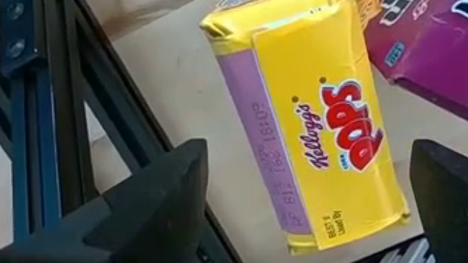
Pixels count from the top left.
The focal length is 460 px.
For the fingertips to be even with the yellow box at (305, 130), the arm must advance 0.02 m.
